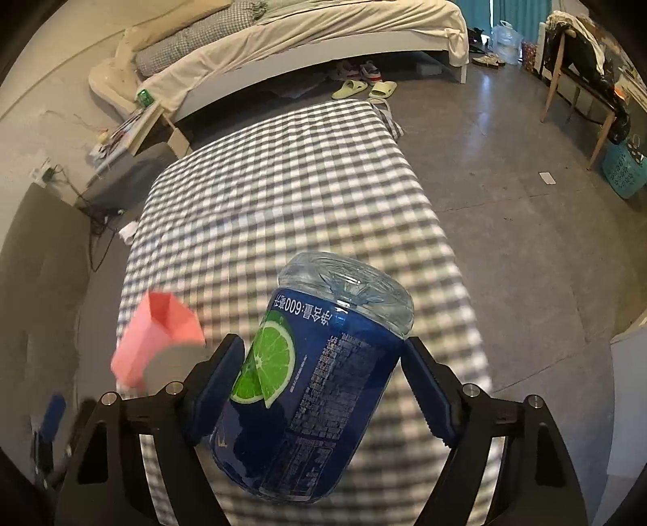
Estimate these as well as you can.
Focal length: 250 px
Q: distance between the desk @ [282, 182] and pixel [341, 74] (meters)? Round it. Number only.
1.52
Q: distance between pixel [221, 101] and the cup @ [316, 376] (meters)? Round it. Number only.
1.88
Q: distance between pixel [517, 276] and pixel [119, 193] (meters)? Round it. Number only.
1.44
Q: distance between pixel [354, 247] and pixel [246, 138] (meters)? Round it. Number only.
0.26
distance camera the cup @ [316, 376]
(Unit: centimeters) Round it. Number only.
9
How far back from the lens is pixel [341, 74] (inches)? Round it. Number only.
48
